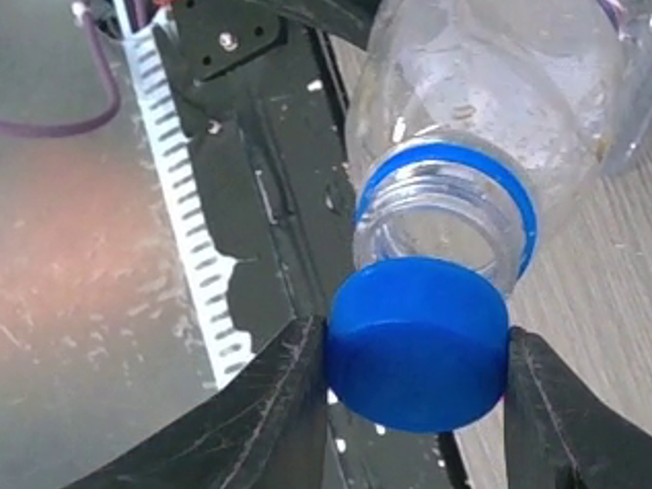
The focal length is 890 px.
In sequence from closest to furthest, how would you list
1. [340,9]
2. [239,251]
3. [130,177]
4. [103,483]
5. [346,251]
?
[103,483]
[340,9]
[346,251]
[239,251]
[130,177]

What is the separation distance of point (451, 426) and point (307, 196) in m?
0.39

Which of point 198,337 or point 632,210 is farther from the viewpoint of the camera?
point 198,337

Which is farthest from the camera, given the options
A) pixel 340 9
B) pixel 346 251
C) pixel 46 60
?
pixel 46 60

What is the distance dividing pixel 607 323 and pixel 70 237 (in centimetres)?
36.0

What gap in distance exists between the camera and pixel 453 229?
0.499 feet

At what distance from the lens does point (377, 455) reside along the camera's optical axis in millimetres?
492

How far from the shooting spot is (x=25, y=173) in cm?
63.9

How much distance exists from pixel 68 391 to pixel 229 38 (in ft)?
0.83

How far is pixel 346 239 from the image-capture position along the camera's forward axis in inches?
20.01

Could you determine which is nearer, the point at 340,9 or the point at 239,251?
the point at 340,9

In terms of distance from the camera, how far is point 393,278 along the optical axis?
13.6 centimetres

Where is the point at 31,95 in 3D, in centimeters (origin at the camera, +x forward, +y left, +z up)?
(64.0, 20.0, 10.3)

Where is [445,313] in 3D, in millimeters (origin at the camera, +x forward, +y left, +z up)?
(131, -18, -10)

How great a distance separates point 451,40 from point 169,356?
423mm

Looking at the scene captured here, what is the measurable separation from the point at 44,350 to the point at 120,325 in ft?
0.22

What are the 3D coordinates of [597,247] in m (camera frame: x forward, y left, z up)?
(0.436, -0.137, -0.002)

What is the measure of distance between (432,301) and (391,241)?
23mm

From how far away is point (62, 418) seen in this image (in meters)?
0.61

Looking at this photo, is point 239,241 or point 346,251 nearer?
point 346,251

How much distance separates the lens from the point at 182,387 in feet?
1.84

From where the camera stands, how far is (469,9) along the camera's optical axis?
0.595ft

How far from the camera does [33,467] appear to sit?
0.62 metres
